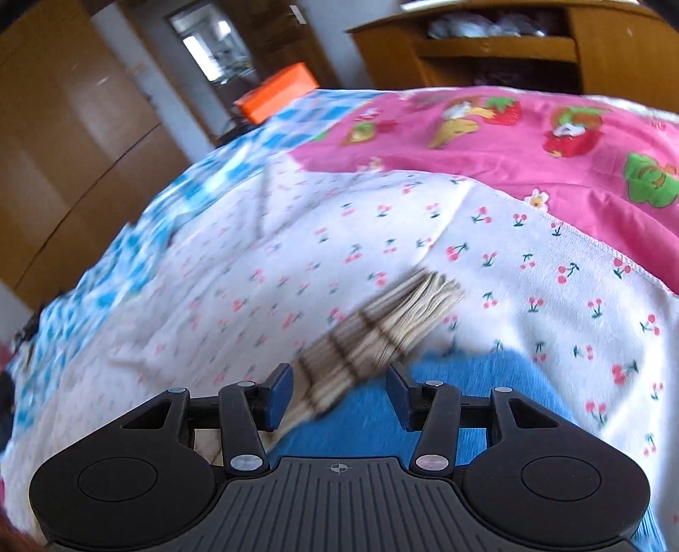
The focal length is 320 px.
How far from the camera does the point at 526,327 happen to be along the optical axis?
175mm

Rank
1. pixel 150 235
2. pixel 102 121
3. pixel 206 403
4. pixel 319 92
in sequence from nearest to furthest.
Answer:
pixel 206 403
pixel 150 235
pixel 319 92
pixel 102 121

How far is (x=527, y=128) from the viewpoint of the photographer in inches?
10.25

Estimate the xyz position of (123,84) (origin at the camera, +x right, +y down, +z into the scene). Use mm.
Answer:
(-1406, -1355, 1342)

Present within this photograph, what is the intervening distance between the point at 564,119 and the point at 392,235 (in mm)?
234

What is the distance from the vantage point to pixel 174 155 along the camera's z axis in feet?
5.905

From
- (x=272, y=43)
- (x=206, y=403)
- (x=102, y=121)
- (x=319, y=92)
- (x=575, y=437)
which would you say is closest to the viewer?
(x=575, y=437)

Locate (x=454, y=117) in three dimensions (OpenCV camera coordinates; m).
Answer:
(0.137, -0.211, 0.319)

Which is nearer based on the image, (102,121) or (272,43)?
(102,121)

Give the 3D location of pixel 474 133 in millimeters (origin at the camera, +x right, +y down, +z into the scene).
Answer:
(142, -170, 283)

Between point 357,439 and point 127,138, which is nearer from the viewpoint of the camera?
point 357,439

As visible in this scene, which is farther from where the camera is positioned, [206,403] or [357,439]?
[357,439]

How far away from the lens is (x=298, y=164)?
0.483 metres

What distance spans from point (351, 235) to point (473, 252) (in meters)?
0.113

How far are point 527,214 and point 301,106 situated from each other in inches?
29.50

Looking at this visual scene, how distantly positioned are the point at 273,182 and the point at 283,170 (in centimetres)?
4.0

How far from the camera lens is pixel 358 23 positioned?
1.404 meters

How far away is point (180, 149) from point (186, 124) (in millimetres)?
374

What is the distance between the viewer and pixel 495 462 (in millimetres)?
52

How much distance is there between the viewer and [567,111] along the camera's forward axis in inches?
9.10

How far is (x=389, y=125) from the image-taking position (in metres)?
0.428

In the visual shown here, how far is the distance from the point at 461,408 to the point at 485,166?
0.236 metres

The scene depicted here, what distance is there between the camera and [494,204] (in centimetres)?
21.9
